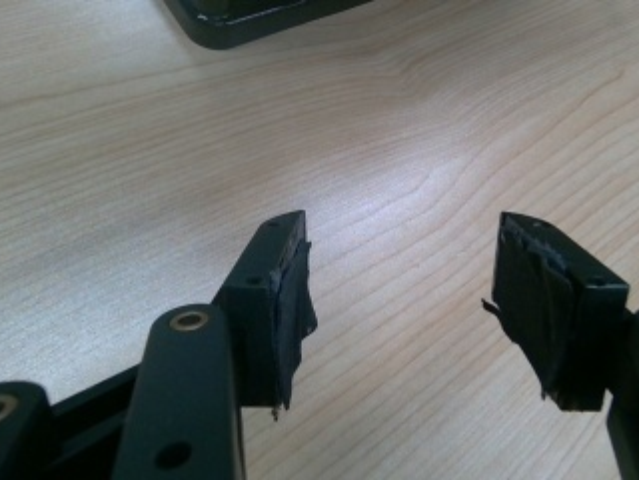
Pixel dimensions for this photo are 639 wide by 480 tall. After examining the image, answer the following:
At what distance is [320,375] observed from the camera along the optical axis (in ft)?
0.48

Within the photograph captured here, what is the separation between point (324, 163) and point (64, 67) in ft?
0.33

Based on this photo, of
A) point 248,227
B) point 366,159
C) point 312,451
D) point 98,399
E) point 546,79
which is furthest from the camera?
point 546,79

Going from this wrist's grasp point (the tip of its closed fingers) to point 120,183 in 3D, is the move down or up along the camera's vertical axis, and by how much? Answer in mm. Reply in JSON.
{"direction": "up", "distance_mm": 21}

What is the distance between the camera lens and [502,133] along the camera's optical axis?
200mm

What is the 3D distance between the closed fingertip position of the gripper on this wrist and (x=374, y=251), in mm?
56

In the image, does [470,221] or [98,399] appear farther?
[470,221]

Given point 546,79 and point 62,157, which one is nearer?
point 62,157

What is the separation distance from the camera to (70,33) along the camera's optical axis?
0.559 ft

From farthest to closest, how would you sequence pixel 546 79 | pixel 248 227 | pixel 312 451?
pixel 546 79
pixel 248 227
pixel 312 451

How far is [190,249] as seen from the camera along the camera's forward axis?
5.99 inches

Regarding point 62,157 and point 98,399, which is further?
point 62,157

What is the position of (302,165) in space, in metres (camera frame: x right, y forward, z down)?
(-0.006, 0.172, -0.029)

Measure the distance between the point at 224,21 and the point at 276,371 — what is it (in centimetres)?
14.6

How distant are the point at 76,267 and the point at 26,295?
0.59 inches

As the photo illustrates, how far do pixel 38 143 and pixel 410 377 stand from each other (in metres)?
0.15

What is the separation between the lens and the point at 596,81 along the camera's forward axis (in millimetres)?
228

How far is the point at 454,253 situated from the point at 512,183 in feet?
0.16

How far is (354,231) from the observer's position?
167mm

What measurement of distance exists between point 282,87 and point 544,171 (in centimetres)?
12.7

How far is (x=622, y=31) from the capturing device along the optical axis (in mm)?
248

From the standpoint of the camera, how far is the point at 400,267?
166 mm

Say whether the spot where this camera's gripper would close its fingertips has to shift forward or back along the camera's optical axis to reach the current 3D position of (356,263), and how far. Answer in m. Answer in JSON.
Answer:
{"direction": "forward", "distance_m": 0.053}

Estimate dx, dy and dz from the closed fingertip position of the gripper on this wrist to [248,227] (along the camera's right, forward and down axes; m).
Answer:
(-0.045, 0.049, -0.007)

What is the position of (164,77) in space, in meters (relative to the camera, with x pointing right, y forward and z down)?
(-0.059, 0.172, -0.063)

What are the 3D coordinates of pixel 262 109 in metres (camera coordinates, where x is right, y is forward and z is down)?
(-0.022, 0.177, -0.052)

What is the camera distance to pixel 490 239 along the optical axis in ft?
0.58
